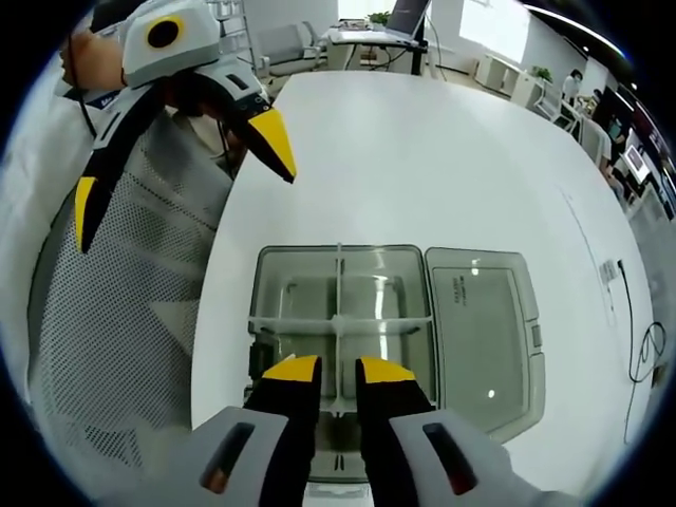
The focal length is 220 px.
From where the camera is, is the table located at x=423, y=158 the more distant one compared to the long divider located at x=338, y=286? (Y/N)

Y

